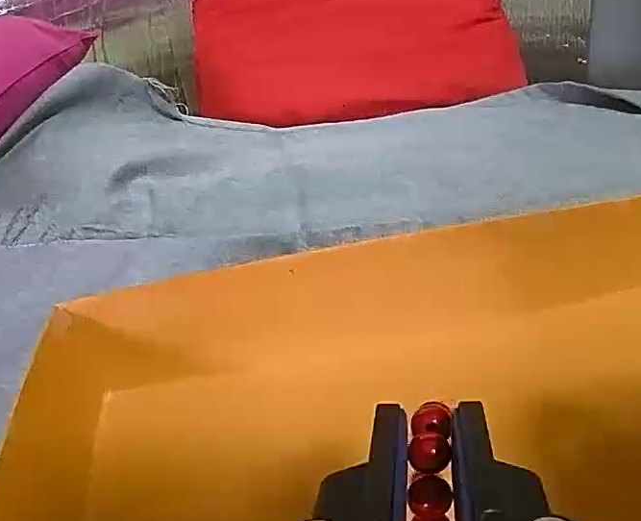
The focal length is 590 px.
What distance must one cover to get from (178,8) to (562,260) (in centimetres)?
73.5

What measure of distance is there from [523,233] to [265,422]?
0.148 metres

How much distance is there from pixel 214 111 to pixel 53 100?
21.1cm

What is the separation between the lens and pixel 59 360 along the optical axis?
0.828 ft

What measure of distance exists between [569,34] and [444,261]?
0.758 m

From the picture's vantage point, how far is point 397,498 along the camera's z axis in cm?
9.2

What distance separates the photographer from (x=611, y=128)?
485 mm

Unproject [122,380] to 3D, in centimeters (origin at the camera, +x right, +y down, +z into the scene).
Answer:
(-10.4, 6.1, 29.0)

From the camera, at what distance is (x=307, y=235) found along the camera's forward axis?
0.393 meters

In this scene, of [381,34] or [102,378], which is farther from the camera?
[381,34]

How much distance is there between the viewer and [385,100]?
638 mm

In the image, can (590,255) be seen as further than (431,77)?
No

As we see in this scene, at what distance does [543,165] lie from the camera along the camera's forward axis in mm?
434

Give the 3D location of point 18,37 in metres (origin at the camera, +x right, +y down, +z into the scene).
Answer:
(-0.301, -0.212, 0.492)

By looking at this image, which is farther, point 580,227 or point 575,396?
point 580,227

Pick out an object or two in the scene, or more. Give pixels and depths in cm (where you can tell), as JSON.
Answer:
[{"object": "red bead bracelet", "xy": [430, 503]}, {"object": "open orange box", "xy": [612, 224], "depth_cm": 26.4}]

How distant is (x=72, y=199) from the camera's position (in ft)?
1.422

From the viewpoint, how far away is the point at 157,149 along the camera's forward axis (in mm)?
494
